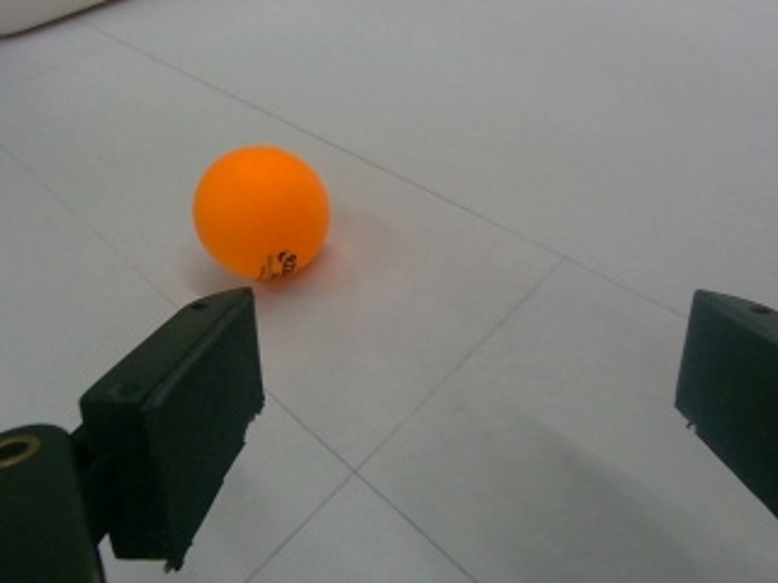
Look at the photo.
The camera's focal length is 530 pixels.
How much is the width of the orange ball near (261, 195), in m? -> ~0.039 m
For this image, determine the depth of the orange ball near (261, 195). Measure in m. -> ~0.146 m
